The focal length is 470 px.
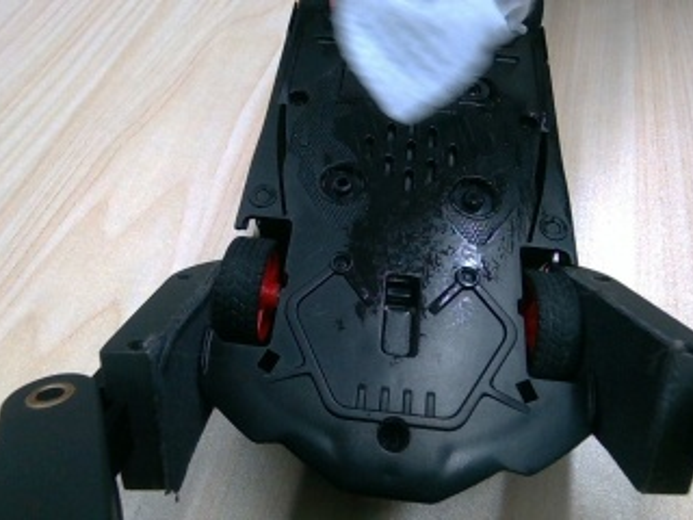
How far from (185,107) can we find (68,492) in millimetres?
142

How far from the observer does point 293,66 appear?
10.1cm

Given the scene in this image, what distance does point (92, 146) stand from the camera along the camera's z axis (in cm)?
15.7

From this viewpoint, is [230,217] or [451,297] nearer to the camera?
[451,297]

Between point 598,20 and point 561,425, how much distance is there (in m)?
0.157

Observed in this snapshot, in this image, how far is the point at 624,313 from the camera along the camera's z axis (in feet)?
0.225

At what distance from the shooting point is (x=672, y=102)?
14.6cm

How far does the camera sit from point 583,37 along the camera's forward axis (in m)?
0.164

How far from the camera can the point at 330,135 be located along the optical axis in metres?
0.093

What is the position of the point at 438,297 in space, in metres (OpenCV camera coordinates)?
(0.015, 0.006, 0.078)

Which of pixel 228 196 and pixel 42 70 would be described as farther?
pixel 42 70

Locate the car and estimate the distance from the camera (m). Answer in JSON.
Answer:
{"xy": [406, 269], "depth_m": 0.080}

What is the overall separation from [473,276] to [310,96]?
0.049 metres

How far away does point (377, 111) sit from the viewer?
0.093 meters

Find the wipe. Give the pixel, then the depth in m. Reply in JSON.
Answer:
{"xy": [421, 50], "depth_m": 0.094}

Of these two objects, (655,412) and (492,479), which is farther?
(492,479)

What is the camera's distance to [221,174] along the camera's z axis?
0.146 m

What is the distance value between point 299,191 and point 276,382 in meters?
0.035

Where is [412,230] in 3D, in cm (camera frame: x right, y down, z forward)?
(1.2, -0.5, 8.3)
